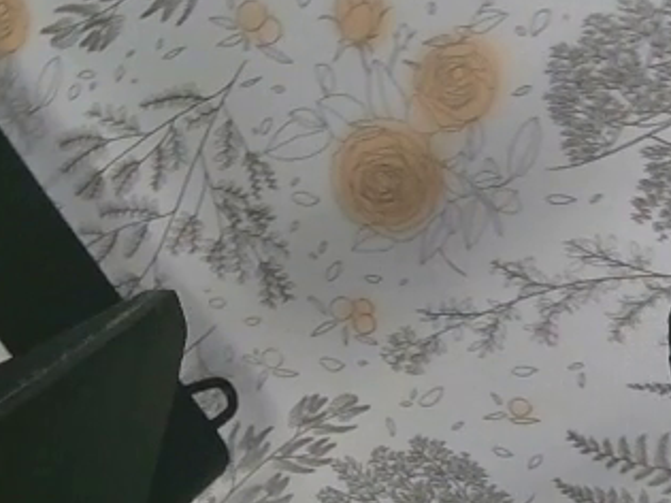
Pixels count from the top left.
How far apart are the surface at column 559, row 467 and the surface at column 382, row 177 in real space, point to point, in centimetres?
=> Roughly 12.0 centimeters
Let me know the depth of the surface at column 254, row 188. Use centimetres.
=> Roughly 30.5 centimeters
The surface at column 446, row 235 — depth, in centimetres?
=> Roughly 28.3 centimeters
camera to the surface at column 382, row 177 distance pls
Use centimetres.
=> Roughly 28.6 centimeters
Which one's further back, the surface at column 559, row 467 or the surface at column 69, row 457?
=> The surface at column 559, row 467
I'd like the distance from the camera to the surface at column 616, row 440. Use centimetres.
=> Roughly 28.2 centimeters
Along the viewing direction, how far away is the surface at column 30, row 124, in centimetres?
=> Roughly 33.2 centimeters
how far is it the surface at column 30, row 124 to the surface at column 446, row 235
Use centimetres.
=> Roughly 16.7 centimeters
